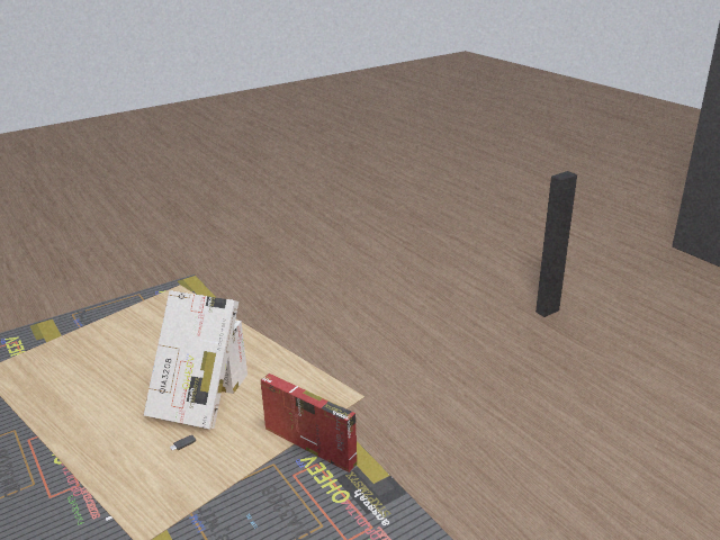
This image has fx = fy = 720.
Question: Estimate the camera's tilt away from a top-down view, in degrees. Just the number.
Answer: 61

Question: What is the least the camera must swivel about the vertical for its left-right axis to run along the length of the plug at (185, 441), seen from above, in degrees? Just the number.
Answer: 38

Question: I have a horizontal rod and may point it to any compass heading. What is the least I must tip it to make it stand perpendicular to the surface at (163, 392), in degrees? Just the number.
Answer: 38

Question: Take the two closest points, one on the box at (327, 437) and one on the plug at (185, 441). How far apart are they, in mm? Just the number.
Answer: 99

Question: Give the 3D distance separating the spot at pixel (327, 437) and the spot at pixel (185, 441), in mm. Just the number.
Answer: 213

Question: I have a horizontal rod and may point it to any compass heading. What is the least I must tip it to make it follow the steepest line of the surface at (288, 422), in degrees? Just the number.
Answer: 90

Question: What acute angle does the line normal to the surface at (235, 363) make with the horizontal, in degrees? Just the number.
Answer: 0

